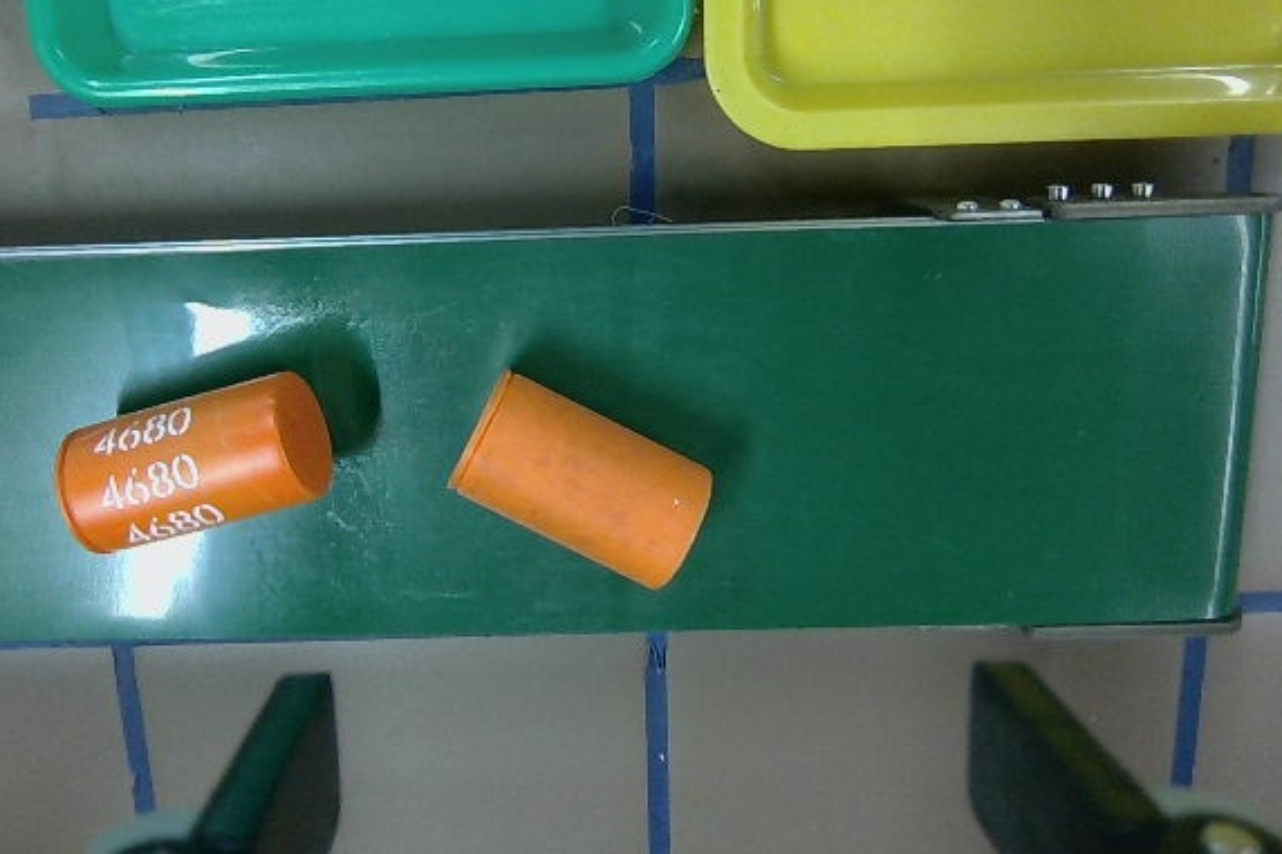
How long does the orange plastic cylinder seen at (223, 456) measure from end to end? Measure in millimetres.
91 millimetres.
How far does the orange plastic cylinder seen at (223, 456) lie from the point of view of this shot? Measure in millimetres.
349 millimetres.
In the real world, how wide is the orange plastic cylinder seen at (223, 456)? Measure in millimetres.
44 millimetres.
